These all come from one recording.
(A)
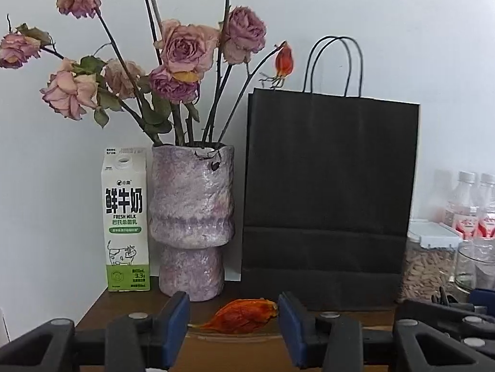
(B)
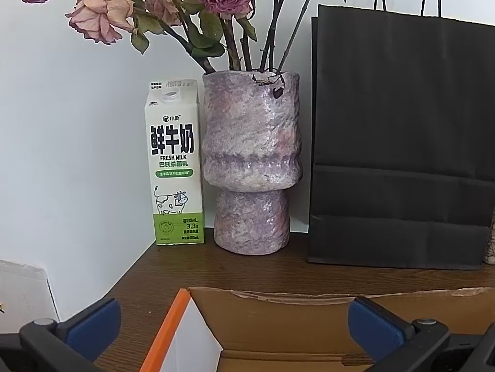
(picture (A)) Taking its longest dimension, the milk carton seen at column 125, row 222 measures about 23.6cm.
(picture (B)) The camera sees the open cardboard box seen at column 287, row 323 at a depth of 28.3cm.
